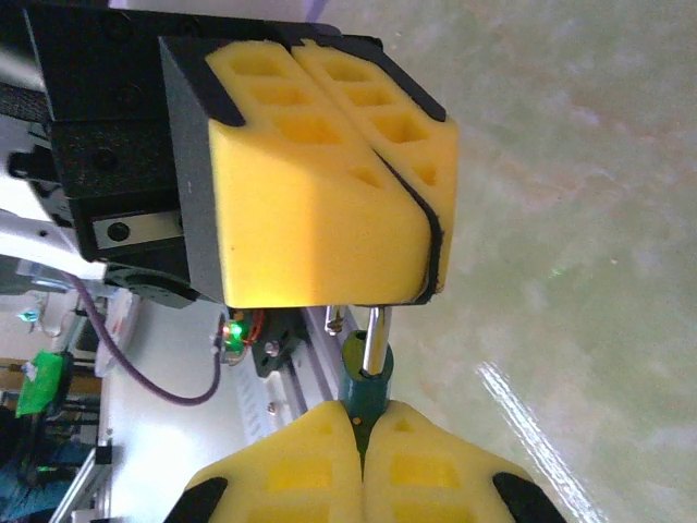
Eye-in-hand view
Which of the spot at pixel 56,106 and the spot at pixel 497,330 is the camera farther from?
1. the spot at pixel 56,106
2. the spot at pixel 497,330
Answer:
2
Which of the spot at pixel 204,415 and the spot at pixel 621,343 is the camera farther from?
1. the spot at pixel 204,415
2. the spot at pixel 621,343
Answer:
1
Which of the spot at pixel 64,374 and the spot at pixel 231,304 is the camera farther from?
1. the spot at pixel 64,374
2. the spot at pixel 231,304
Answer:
1
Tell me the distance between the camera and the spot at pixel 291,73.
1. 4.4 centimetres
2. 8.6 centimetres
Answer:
2
